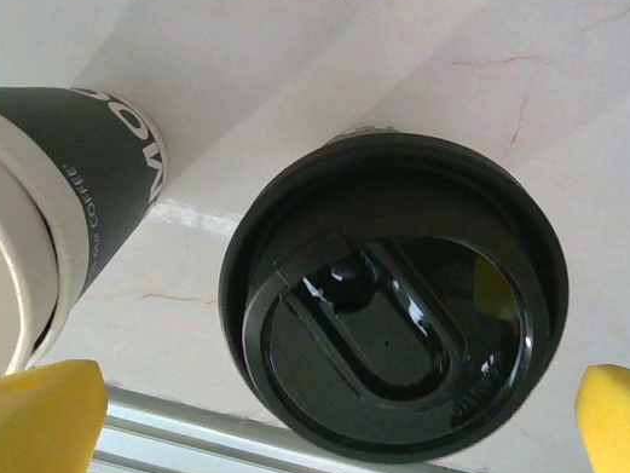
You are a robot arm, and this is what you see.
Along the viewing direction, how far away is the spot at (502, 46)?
About 19.5 centimetres from the camera.

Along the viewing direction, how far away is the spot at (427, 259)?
About 10.1 centimetres from the camera.

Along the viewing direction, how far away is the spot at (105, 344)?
About 26.8 centimetres from the camera.

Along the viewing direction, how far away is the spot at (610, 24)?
About 18.8 centimetres from the camera.

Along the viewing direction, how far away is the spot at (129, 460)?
About 30.0 centimetres from the camera.

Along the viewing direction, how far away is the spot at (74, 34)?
About 20.6 centimetres from the camera.

